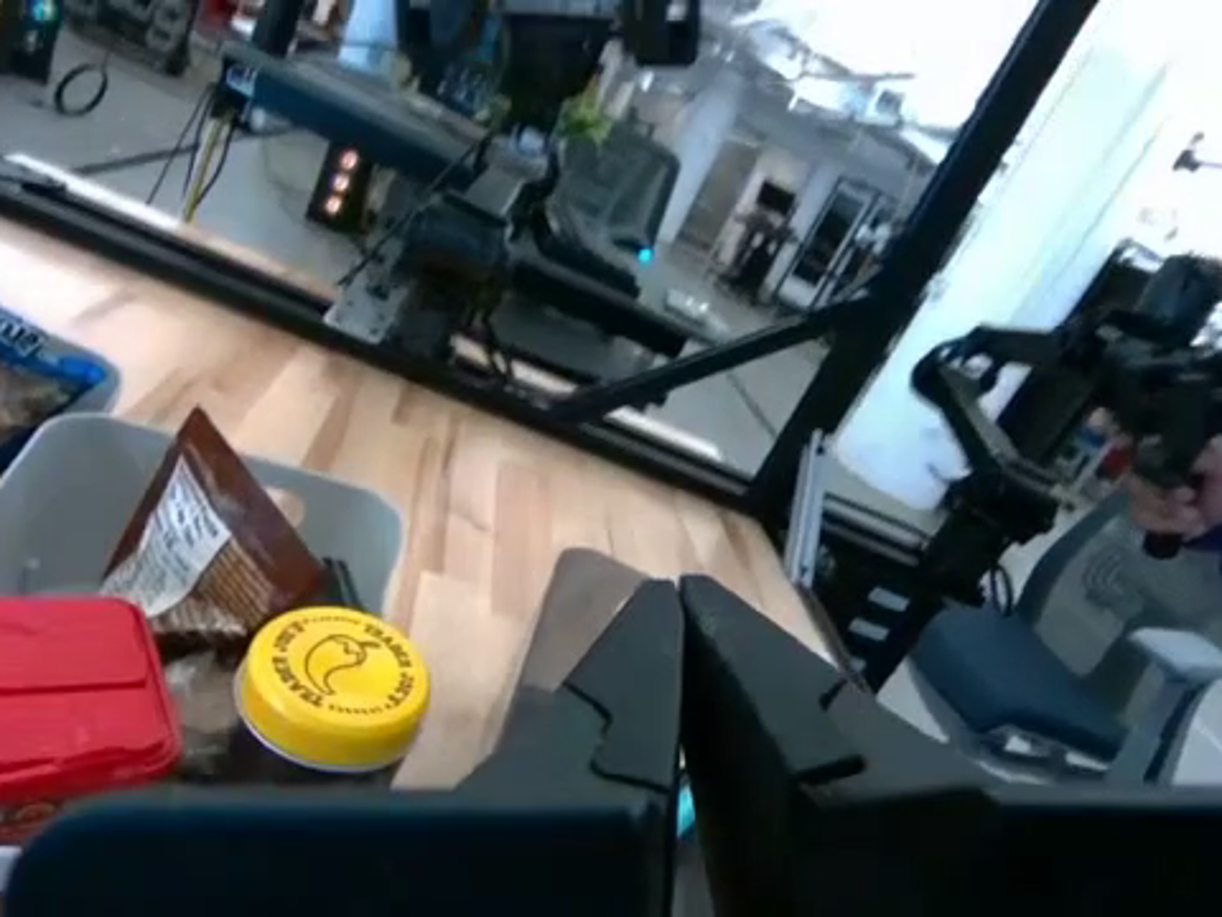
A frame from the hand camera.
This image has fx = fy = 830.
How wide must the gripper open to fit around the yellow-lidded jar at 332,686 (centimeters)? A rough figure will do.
approx. 5 centimeters

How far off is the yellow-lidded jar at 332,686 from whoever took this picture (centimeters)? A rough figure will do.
approx. 20 centimeters

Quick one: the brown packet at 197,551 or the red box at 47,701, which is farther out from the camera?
the brown packet

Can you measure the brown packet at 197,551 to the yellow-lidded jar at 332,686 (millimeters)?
approx. 84 millimeters

